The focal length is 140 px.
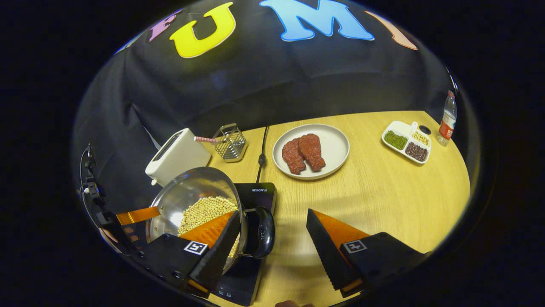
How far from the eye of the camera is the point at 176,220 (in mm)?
214

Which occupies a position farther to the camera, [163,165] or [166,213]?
[163,165]

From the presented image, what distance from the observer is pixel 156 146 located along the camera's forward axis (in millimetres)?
592

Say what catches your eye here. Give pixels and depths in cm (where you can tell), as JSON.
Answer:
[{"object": "bottle", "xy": [446, 120]}, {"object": "steel pot", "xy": [187, 192], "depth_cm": 25.1}, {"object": "white toaster", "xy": [176, 155], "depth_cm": 34.3}, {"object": "divided dish", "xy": [407, 140]}, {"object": "black induction cooktop", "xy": [255, 194], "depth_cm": 25.8}, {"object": "cord", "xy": [261, 157]}]

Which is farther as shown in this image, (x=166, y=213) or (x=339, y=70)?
(x=339, y=70)

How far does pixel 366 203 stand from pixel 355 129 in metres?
0.281

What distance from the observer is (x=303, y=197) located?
11.18 inches

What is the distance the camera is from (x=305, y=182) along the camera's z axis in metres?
0.312

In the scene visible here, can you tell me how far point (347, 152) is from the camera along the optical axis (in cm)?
29.2

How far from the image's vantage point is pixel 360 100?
416mm

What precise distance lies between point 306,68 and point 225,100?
344 millimetres

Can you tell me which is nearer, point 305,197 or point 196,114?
point 305,197

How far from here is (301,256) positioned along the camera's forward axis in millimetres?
184

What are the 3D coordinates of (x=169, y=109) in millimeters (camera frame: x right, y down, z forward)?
(-527, -271, 502)

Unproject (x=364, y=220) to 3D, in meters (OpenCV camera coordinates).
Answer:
(0.173, 0.137, 0.192)

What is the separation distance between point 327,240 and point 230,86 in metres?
0.564

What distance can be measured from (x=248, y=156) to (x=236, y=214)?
31.5 cm

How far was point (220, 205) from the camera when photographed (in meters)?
0.226
